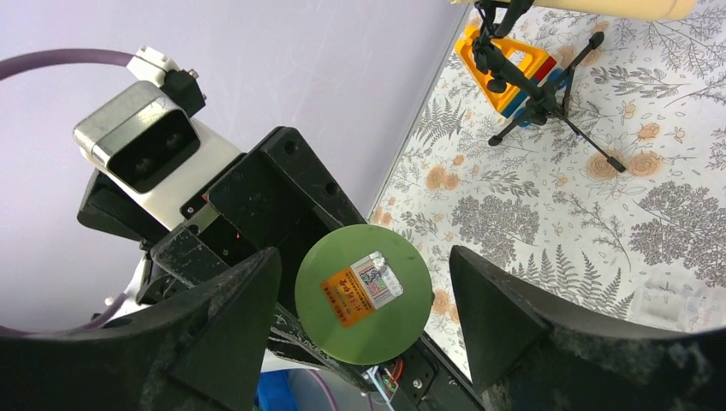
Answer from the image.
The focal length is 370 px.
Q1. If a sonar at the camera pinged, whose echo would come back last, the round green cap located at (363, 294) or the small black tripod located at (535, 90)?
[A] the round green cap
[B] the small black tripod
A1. [B]

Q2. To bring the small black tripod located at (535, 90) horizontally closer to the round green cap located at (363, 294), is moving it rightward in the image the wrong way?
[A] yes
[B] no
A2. [A]

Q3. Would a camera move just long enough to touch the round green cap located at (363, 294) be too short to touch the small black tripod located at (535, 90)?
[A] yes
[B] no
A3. [A]

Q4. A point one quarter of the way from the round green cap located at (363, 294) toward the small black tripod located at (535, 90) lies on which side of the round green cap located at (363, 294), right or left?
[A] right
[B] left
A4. [A]

